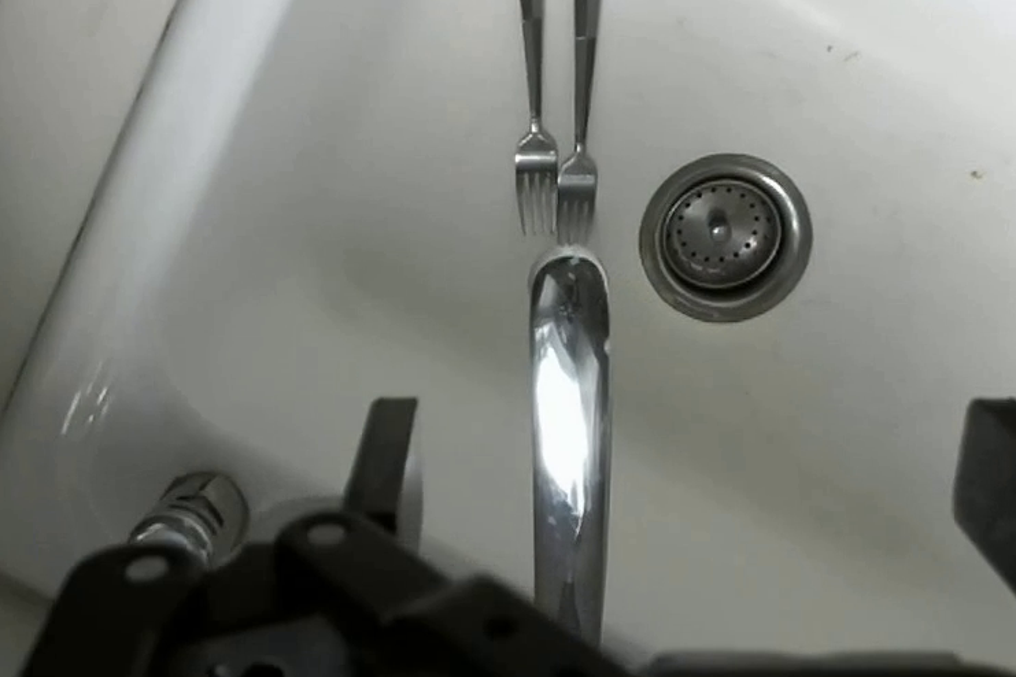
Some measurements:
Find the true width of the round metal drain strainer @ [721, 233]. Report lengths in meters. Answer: 0.077
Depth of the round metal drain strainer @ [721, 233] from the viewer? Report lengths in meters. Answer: 0.677
